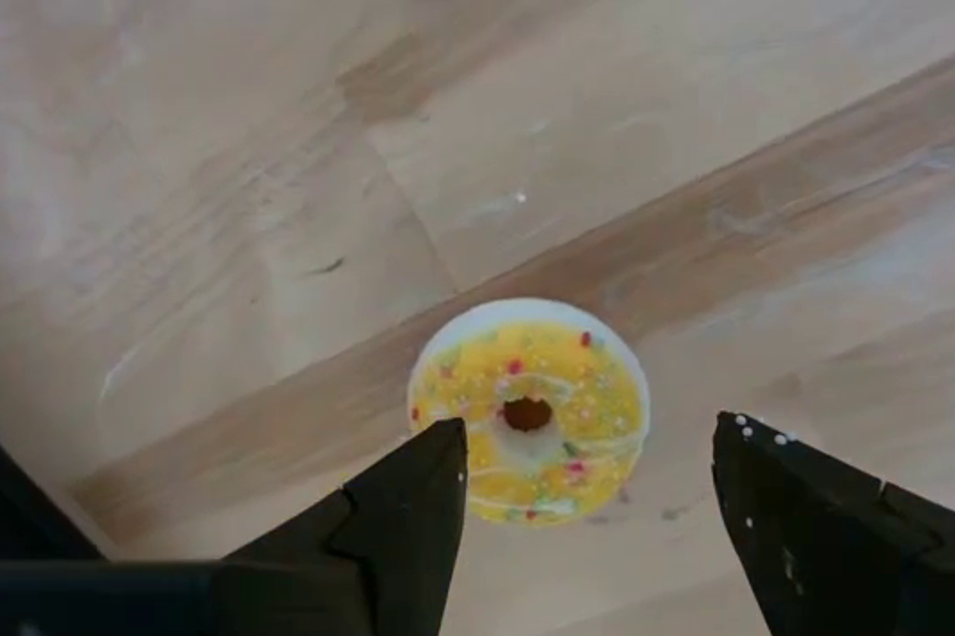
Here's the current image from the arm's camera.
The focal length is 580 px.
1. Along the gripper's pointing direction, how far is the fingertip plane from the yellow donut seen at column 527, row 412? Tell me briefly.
10 millimetres.
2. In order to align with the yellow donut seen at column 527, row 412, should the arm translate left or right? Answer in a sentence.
I'm going with left.
